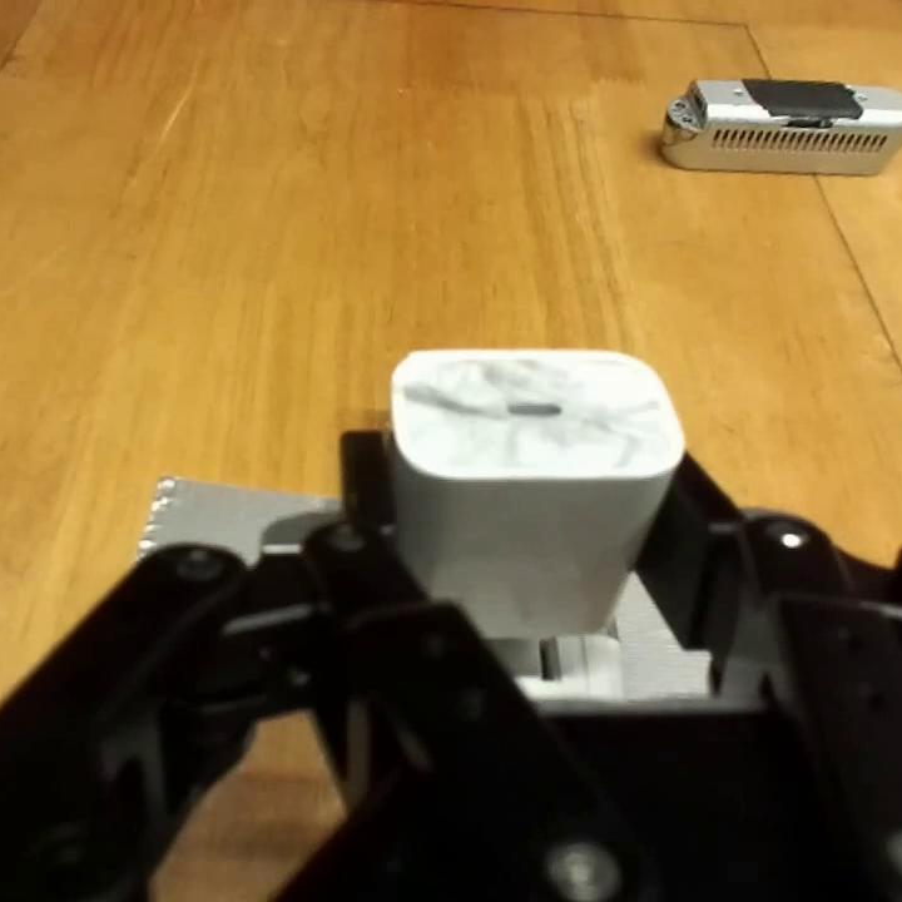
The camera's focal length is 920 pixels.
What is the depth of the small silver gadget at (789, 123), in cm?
31.7
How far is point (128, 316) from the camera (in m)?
0.272
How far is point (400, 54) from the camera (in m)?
0.379
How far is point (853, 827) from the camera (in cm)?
7.3
